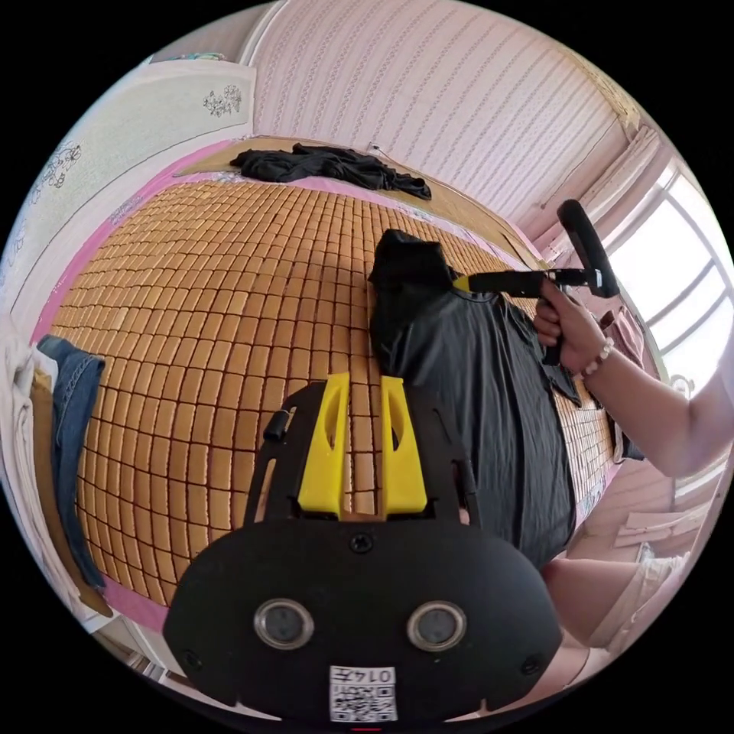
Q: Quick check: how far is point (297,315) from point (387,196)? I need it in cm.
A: The distance is about 91.0 cm.
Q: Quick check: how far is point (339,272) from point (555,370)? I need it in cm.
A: The distance is about 75.1 cm.
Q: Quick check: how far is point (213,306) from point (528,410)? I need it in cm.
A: The distance is about 67.6 cm.
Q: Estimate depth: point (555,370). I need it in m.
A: Maybe 0.580 m.
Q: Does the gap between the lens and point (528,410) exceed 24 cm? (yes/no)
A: Yes.
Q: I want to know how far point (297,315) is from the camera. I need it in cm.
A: About 32.0 cm from the camera.
